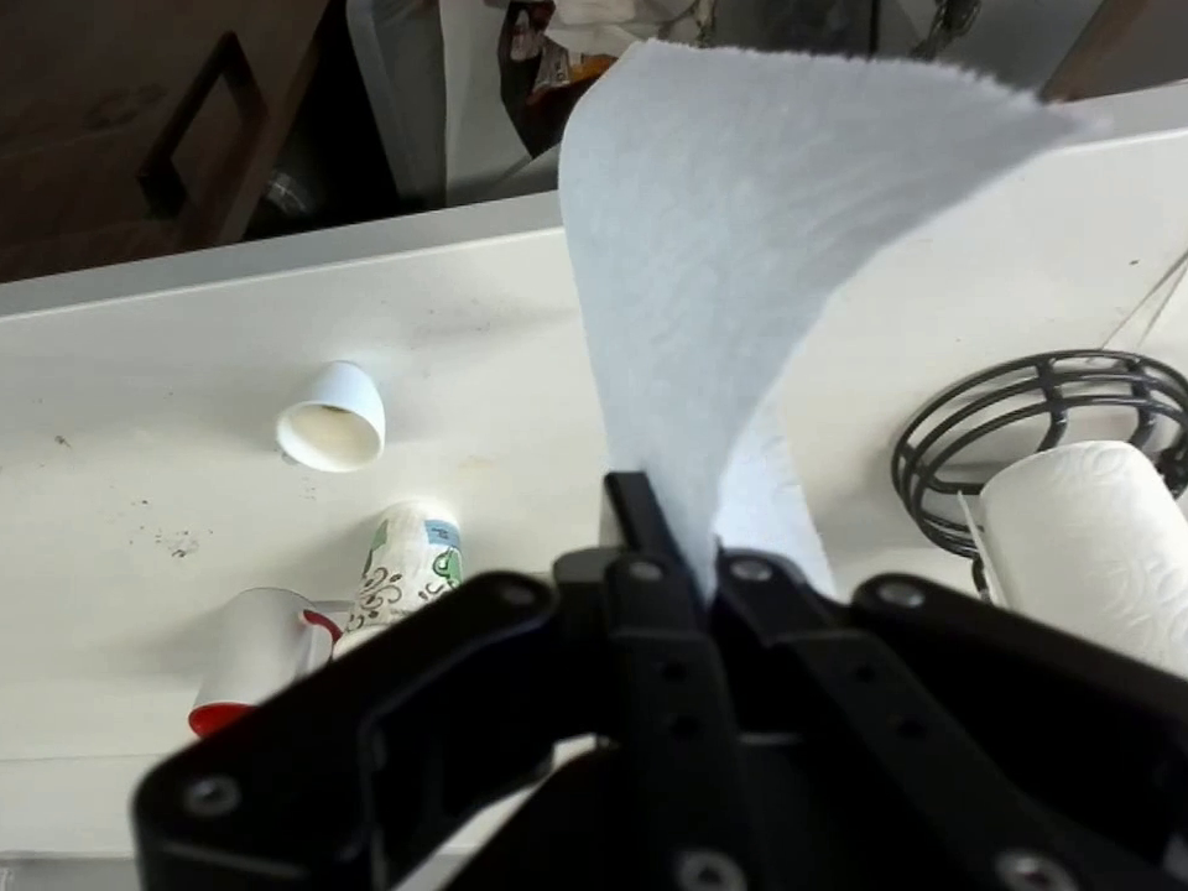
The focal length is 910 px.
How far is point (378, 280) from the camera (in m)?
0.507
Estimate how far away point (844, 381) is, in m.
0.534
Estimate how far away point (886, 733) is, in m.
0.087
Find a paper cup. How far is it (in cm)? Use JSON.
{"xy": [329, 425], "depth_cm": 54.2}
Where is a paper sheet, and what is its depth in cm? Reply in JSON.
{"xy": [759, 162], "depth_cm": 14.8}
